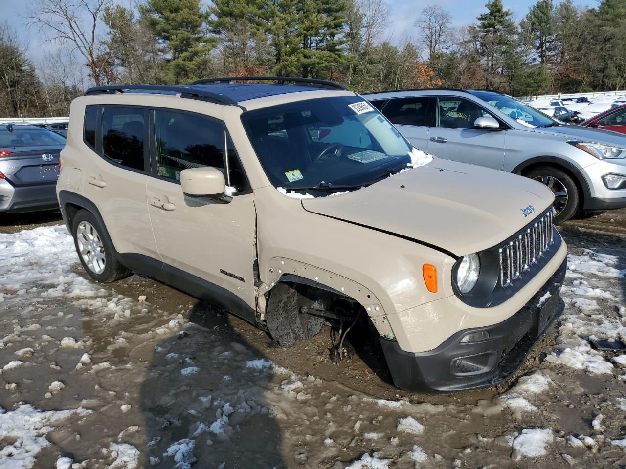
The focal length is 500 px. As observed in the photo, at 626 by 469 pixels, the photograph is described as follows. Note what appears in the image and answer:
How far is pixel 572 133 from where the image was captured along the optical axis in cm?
692

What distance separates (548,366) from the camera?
3459 millimetres

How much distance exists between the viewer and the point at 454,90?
758cm

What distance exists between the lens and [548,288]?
3.22 metres

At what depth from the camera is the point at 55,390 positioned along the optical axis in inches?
136

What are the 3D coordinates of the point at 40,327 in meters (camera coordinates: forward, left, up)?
(4.41, 2.42, -0.83)

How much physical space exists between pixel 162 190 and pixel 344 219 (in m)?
1.76

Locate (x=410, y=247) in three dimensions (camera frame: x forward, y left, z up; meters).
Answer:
(2.66, -0.52, -0.07)

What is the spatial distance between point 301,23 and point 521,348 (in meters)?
47.7

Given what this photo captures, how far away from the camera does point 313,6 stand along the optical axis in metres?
45.8

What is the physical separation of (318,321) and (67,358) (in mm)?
2002

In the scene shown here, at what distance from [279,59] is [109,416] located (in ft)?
154

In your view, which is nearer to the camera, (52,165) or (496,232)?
(496,232)

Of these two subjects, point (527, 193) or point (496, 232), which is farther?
point (527, 193)

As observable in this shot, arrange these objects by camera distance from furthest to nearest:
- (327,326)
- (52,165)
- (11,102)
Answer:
1. (11,102)
2. (52,165)
3. (327,326)

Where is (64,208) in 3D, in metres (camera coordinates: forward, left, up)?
(5.32, 2.67, 0.28)

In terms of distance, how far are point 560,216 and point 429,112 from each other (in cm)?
249

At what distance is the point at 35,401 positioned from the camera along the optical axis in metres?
3.34

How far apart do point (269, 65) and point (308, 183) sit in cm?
4628

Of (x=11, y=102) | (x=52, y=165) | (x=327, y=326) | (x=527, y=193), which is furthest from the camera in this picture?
(x=11, y=102)

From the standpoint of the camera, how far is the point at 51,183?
26.2 ft

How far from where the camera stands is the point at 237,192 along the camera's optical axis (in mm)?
3387
